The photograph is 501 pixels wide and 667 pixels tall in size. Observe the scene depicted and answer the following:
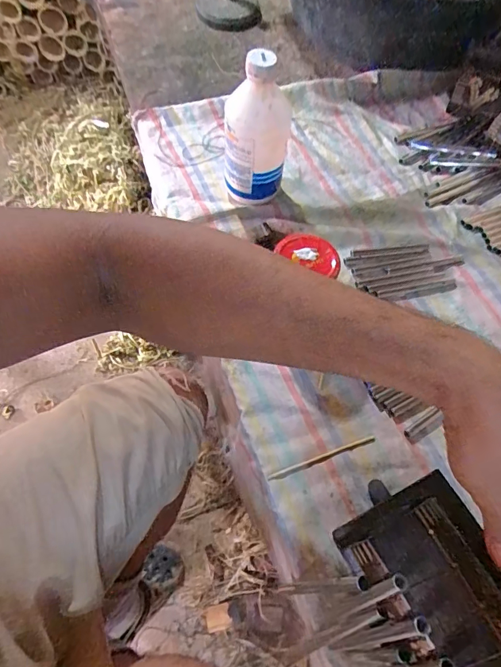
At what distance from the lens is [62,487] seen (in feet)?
1.377

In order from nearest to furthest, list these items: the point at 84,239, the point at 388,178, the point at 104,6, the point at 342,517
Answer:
the point at 84,239 < the point at 342,517 < the point at 388,178 < the point at 104,6

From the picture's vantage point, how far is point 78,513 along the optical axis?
0.415 m

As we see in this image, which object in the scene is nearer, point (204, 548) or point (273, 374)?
point (273, 374)

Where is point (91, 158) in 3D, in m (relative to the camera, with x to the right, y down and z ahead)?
(-0.391, -0.429, 1.066)

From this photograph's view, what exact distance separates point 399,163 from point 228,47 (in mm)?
360

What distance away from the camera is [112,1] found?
737 millimetres

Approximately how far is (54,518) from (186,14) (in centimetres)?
76.9

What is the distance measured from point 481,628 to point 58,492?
0.367 metres

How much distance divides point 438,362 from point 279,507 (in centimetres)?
22.7

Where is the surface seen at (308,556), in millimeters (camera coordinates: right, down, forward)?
(50, 195, 367)

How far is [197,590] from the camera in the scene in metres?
0.799

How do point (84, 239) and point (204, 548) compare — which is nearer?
point (84, 239)

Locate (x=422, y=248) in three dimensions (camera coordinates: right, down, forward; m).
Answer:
(0.213, -0.105, 0.534)

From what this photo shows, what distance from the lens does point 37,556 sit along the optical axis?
0.396 meters

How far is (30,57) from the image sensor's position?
4.216 feet

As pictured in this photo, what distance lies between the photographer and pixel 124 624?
650 millimetres

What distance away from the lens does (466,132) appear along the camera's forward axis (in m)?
0.626

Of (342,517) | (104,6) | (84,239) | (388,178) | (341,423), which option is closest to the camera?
(84,239)

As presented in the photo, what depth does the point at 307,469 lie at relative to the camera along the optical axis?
1.329ft

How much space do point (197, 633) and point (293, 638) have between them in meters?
0.176

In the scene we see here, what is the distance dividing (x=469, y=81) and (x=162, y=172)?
0.453 m

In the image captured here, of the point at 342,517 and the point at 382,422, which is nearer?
the point at 342,517
